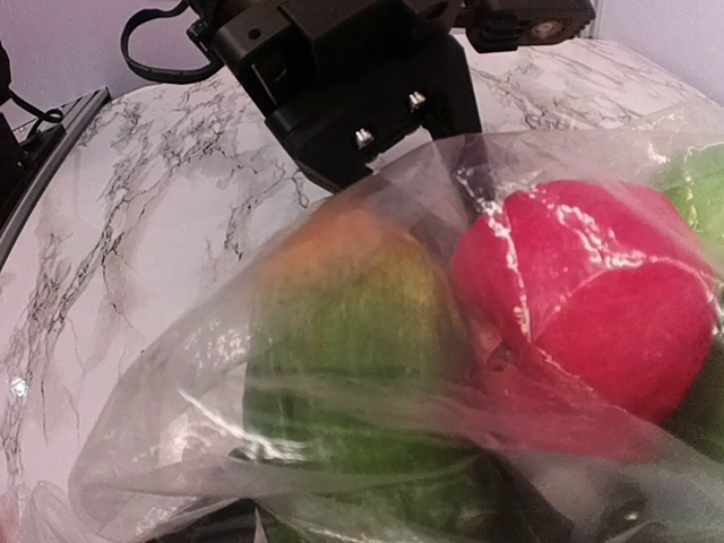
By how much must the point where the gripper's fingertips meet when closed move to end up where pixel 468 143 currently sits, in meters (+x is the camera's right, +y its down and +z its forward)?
(0.036, -0.092, 0.022)

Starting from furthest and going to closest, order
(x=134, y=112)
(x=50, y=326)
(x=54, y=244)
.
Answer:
(x=134, y=112) > (x=54, y=244) > (x=50, y=326)

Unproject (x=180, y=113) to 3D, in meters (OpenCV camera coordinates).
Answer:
(-0.151, -0.135, 0.301)

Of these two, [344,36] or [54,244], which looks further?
[54,244]

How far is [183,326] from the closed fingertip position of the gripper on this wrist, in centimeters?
9.0

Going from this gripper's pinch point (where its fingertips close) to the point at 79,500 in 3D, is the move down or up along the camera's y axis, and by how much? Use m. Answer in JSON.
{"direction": "down", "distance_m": 0.031}

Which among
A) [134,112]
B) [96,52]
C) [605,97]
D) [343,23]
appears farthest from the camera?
[96,52]

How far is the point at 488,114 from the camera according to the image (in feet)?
0.816

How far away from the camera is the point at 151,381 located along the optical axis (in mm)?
128

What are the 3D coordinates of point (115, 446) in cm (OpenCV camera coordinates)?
(-8.5, 6.3, 11.2)

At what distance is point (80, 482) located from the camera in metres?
0.103

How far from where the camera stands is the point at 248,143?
247mm

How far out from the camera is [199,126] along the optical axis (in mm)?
276

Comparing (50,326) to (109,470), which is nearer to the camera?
(109,470)

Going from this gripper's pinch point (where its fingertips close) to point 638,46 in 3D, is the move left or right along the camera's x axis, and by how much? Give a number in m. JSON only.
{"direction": "right", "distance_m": 0.412}

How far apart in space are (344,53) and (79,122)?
40.1 centimetres

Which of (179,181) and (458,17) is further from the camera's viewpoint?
(179,181)

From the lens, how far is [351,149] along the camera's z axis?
4.54 inches

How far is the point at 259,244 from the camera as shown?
0.178 m

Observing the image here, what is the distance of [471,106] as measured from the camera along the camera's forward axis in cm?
11.7

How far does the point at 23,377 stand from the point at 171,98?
0.298 m

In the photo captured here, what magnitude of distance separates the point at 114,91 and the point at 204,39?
437mm

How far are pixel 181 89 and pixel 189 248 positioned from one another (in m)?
0.260

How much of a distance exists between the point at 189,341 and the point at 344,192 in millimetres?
80

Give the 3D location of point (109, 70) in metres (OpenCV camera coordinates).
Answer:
(-0.330, -0.267, 0.410)

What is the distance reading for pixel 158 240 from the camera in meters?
0.187

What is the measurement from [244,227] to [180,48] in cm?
38.7
